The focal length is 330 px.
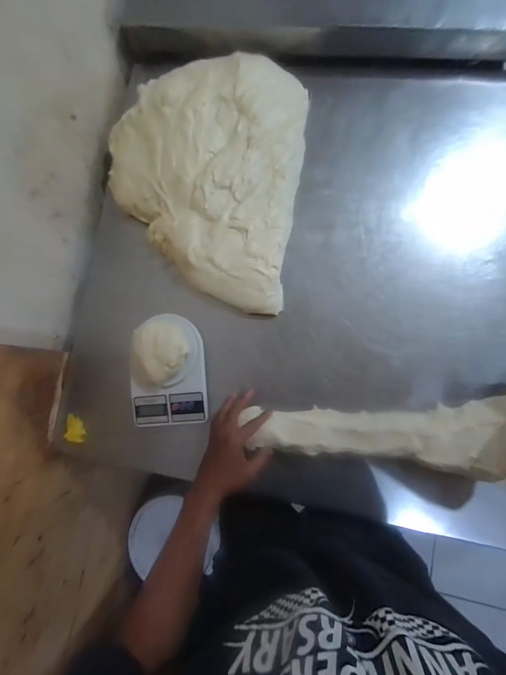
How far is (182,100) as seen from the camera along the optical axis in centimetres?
66.0

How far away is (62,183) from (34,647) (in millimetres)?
1041

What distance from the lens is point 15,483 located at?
0.628 metres

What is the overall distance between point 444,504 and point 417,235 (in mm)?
496

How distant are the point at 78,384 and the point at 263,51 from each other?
823 mm

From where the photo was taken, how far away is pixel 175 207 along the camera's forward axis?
0.669m

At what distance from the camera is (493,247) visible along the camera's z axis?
0.626 meters

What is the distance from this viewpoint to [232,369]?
2.225 ft

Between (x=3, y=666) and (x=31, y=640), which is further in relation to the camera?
(x=31, y=640)

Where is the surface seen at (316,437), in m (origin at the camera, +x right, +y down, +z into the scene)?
(0.110, 0.174, 0.579)

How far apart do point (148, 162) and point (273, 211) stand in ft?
0.918

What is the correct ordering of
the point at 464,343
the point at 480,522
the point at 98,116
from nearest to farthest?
the point at 480,522, the point at 464,343, the point at 98,116

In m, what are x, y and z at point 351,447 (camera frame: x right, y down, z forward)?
(0.169, 0.189, 0.573)

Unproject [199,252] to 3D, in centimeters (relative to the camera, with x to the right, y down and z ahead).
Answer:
(-10.2, -16.2, 63.6)

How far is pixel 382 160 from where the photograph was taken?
669 millimetres

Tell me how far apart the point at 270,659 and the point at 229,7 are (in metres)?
1.019

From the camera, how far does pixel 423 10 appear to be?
0.617 m

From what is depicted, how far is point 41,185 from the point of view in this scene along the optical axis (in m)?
0.652

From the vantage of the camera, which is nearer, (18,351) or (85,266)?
(18,351)

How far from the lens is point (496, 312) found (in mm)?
610

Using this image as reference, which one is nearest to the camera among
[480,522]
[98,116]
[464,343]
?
[480,522]

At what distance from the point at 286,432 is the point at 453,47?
78.7 cm

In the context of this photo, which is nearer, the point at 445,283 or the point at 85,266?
the point at 445,283
